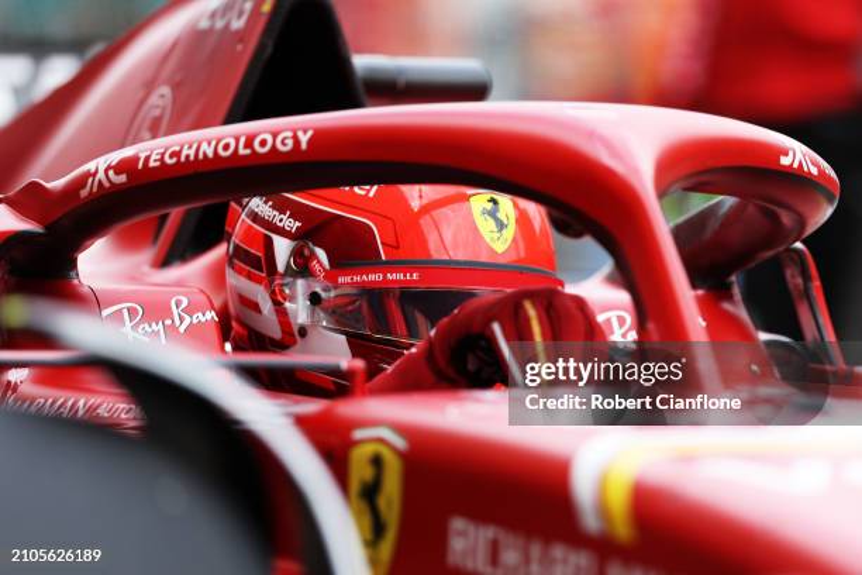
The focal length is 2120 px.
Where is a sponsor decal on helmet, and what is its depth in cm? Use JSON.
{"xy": [495, 219], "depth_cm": 219.1}
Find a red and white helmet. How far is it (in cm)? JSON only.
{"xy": [373, 264], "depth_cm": 212.6}
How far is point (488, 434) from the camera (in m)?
1.458
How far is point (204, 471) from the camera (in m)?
1.434
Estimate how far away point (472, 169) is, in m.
1.679
